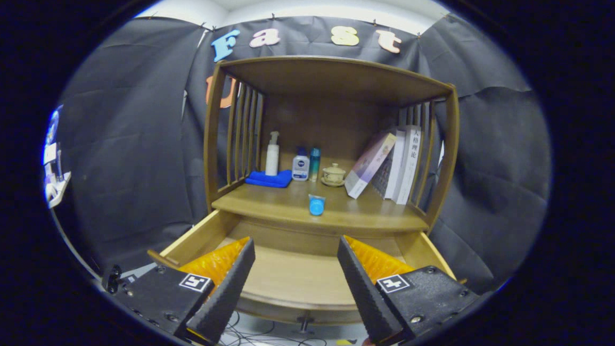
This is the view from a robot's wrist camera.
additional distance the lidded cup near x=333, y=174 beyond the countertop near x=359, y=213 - 0.183 m.
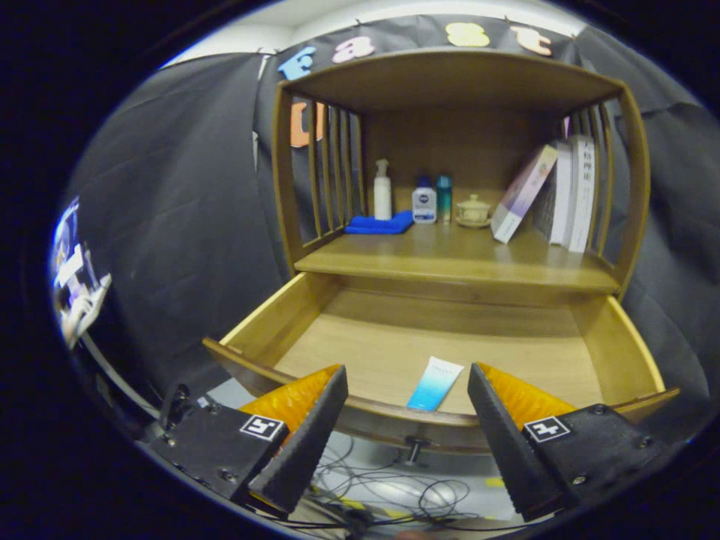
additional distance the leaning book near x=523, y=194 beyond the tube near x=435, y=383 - 0.078 m.
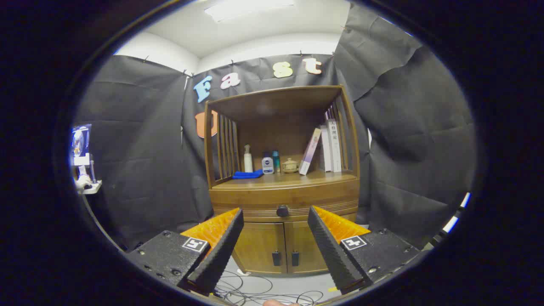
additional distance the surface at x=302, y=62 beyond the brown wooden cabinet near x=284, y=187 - 0.671 m.
